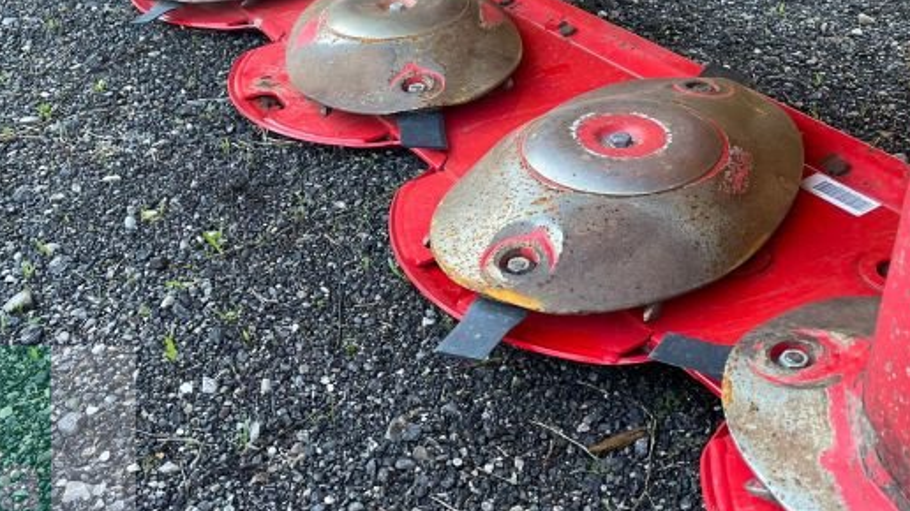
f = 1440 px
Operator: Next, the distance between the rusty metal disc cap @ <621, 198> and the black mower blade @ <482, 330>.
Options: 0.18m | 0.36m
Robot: 0.18m
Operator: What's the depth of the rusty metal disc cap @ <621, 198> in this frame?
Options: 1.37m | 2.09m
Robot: 1.37m
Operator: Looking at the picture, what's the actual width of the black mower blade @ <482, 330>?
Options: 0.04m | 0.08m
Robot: 0.04m
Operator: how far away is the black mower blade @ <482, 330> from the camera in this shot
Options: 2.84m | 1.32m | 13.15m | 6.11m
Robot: 1.32m
